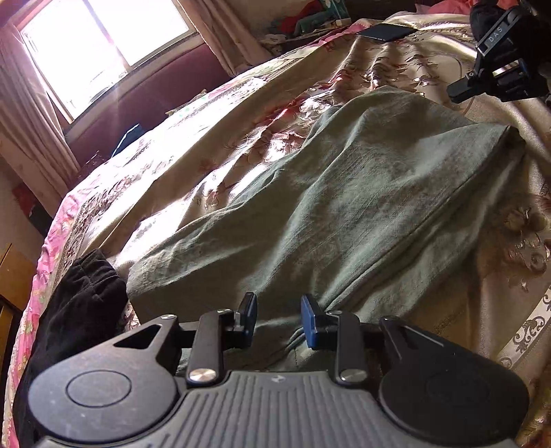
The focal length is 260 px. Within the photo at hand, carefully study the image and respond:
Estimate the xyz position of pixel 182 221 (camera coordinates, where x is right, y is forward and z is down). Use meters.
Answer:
(-0.114, 0.295, -0.018)

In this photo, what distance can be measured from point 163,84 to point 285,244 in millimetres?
2048

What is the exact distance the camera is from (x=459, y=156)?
149 mm

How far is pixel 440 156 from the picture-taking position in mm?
160

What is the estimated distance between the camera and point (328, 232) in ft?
0.548

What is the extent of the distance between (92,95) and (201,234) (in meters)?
2.427

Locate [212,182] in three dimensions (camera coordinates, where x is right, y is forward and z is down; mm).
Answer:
(-86, 331, -73)

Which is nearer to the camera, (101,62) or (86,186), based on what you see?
(86,186)

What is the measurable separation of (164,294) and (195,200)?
0.579 feet

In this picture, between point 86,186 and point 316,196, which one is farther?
point 86,186

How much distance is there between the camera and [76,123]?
148.2cm

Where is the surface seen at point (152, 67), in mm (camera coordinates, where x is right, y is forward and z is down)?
(-993, 1539, -1354)

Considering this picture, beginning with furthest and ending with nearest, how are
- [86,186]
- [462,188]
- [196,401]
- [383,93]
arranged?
[86,186]
[383,93]
[462,188]
[196,401]

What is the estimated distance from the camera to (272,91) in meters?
0.460

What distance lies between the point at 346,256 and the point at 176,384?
12.4 cm

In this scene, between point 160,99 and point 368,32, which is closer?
point 368,32

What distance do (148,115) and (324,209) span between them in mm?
2003

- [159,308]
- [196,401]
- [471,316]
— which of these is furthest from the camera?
[159,308]

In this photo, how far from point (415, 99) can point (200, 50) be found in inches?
78.66

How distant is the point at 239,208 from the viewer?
0.198 meters

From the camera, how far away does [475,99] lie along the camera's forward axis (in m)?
0.227

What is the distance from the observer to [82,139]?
1520 mm

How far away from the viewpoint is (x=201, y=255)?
18.6 cm
